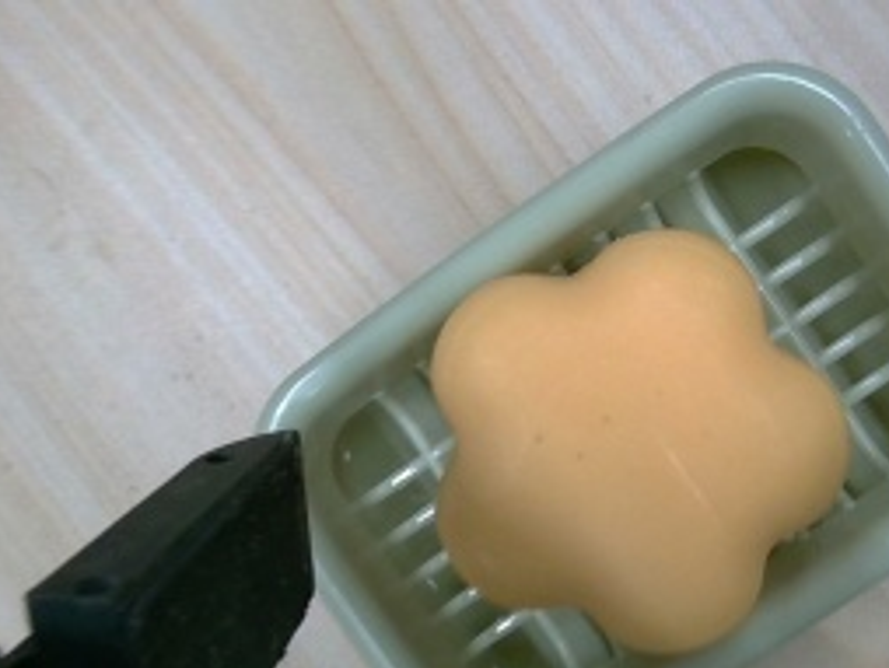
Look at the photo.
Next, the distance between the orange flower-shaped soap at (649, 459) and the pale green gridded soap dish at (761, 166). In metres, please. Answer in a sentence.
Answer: A straight line from the orange flower-shaped soap at (649, 459) to the pale green gridded soap dish at (761, 166) would be 0.06 metres long.
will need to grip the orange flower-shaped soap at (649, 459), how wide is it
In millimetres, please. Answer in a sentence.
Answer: To fit around the orange flower-shaped soap at (649, 459), the fingers should spread 62 millimetres.
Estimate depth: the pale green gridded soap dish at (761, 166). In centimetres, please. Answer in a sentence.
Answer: The estimated depth of the pale green gridded soap dish at (761, 166) from the camera is 14 centimetres.
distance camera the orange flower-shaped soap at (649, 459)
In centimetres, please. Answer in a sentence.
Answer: From the lens, the orange flower-shaped soap at (649, 459) is about 11 centimetres away.
